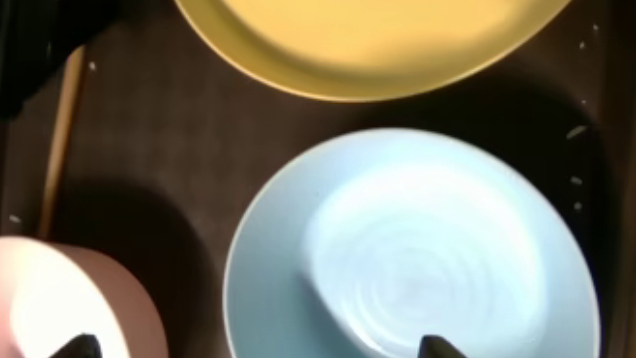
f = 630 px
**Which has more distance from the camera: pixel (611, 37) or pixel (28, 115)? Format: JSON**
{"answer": "pixel (28, 115)"}

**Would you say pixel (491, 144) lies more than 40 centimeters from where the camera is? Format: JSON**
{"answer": false}

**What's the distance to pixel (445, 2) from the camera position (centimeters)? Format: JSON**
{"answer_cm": 24.1}

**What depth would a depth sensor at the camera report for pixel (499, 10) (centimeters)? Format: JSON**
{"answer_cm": 23.4}

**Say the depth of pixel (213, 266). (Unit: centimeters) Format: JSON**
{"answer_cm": 27.6}

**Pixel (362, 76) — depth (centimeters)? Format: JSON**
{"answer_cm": 24.9}

